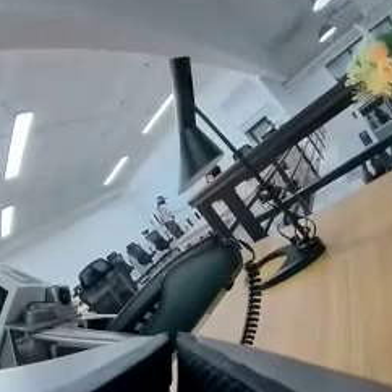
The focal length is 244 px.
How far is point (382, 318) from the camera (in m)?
0.230
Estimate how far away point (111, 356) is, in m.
0.078
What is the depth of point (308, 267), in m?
0.455
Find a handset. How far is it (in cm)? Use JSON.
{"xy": [187, 282], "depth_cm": 18.6}
